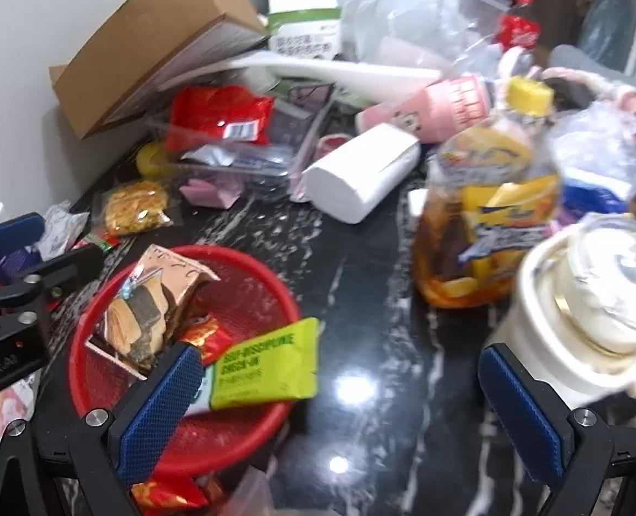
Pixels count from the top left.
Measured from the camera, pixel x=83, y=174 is 0.434 meters away.
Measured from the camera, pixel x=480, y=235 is 0.208 meters away.
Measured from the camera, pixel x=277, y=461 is 0.208 meters away.
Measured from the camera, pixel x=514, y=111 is 0.172 meters away.
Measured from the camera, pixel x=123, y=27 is 0.247 meters away.
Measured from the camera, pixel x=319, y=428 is 0.225 meters away.
